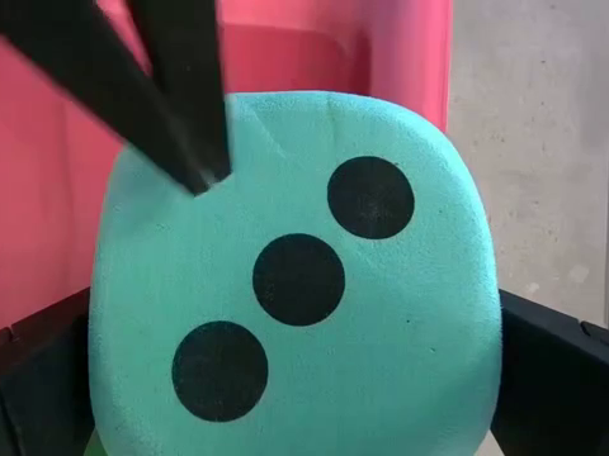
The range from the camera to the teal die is 7.4 centimeters.
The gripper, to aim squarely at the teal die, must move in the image up.
